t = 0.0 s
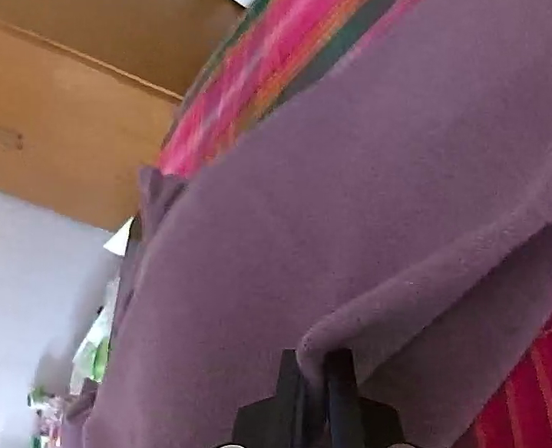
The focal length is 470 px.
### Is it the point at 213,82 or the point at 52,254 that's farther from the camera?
The point at 52,254

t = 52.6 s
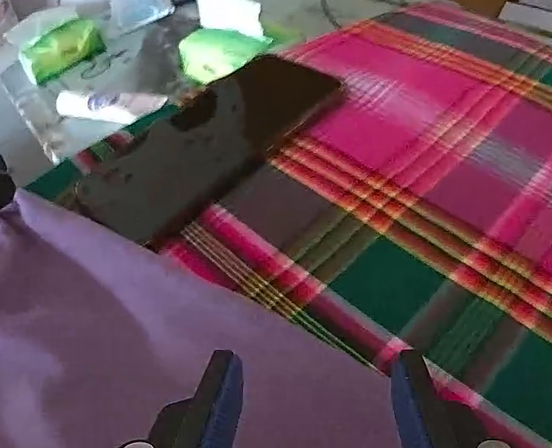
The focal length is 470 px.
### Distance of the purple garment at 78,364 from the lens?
0.2 metres

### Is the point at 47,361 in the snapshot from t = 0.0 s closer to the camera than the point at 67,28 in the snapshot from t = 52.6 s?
No

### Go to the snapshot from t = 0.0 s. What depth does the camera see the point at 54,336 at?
1.5 metres

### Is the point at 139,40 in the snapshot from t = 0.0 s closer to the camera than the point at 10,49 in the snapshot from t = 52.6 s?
No

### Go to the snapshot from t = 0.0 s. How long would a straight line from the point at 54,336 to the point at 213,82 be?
1.4 metres

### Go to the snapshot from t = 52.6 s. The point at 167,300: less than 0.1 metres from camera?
No

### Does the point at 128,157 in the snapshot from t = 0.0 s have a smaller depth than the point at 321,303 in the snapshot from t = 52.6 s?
No

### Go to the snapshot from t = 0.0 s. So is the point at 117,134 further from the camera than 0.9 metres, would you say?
Yes

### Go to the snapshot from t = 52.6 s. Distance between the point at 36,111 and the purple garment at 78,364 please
0.6 metres

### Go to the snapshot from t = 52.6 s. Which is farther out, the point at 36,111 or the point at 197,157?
The point at 36,111

